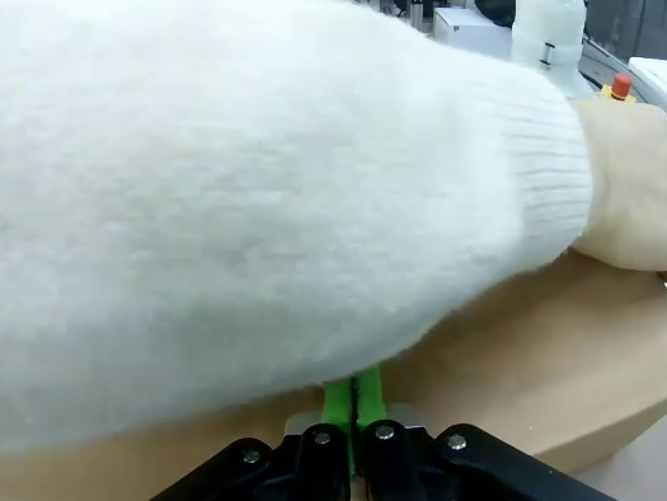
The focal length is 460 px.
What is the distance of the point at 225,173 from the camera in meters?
0.07

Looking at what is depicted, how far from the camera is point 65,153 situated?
0.06 meters

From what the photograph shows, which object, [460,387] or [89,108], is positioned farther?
[460,387]

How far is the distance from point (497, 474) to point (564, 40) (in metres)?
0.66

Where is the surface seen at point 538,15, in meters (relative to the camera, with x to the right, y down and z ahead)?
(0.294, -0.329, 0.550)

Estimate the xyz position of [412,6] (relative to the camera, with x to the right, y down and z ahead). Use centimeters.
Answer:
(37.6, -112.1, 190.7)

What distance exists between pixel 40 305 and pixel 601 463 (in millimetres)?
295

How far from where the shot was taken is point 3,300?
0.06m

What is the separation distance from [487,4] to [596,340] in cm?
201.4

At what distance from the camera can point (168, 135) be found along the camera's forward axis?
6.8cm

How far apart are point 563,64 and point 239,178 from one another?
67.2cm

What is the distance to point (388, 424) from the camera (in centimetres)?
10.3

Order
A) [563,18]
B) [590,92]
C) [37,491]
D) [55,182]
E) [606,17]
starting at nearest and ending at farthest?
[55,182] → [37,491] → [563,18] → [590,92] → [606,17]

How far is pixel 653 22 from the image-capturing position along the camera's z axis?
242.7cm

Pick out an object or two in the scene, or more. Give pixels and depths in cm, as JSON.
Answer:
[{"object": "white sleeve", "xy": [222, 191], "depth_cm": 7.2}]

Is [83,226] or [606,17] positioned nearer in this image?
[83,226]

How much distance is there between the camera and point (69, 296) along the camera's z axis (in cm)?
6.4

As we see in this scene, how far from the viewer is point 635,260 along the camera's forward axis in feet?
0.56
